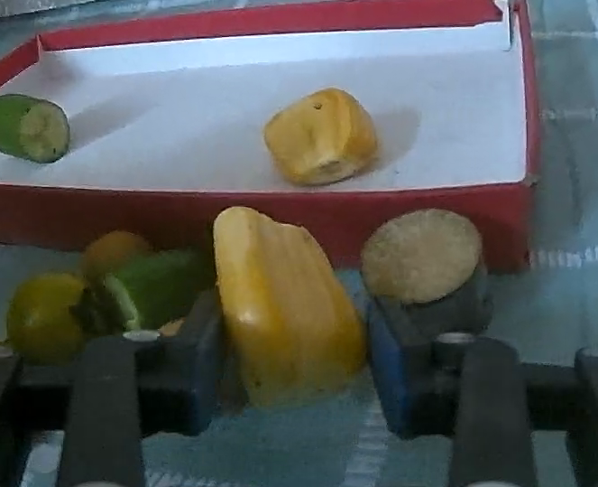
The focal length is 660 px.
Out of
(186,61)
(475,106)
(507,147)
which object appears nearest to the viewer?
(507,147)

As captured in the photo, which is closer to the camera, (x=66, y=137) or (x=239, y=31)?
(x=66, y=137)

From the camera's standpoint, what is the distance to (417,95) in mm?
329

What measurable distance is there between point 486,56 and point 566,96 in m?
0.06

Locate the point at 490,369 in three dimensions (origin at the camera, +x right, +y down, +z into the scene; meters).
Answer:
(0.026, 0.018, 0.088)

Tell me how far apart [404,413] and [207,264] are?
13.1 cm

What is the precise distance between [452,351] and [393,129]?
8.72 inches

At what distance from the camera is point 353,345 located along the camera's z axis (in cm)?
13.4

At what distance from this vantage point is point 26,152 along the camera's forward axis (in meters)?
0.33

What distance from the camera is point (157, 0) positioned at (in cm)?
56.6

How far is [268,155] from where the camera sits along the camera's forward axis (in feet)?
1.01

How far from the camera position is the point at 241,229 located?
14.4cm

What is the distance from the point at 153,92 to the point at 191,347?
31.4 centimetres

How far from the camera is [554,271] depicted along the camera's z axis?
0.716 ft

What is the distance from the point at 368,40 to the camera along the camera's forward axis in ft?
1.23

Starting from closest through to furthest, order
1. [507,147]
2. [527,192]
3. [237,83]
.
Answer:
[527,192] → [507,147] → [237,83]

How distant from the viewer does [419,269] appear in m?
0.19

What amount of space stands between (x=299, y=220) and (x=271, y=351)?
102mm

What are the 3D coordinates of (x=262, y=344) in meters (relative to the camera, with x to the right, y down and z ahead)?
(-0.007, 0.019, 0.127)

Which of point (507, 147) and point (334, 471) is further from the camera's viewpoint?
point (507, 147)

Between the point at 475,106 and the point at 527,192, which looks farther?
the point at 475,106

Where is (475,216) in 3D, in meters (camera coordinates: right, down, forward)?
(0.056, -0.008, 0.210)

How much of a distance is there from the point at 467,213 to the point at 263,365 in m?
0.11
